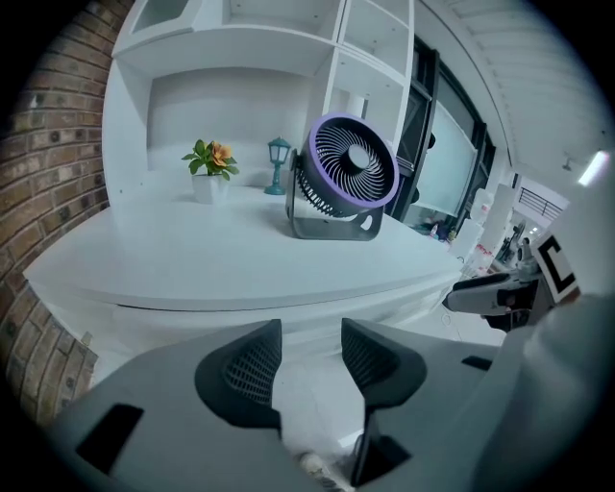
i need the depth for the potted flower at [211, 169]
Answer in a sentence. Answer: Seen from the camera, the potted flower at [211, 169] lies at a depth of 25.0 centimetres.
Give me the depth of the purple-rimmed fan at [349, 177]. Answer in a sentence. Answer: Measured from the camera, the purple-rimmed fan at [349, 177] is 19.0 centimetres away.
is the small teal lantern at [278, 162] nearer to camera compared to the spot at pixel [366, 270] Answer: No
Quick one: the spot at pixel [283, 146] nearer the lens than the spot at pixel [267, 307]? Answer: No
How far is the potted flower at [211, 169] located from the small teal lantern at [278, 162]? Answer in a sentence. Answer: The straight-line distance between the potted flower at [211, 169] and the small teal lantern at [278, 162] is 23.5 centimetres.
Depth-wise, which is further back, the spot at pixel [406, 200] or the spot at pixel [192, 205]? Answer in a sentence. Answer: As for the spot at pixel [406, 200] and the spot at pixel [192, 205], the farther away is the spot at pixel [406, 200].
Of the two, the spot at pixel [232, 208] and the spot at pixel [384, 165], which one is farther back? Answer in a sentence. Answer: Of the spot at pixel [232, 208] and the spot at pixel [384, 165], the one with the larger depth is the spot at pixel [232, 208].
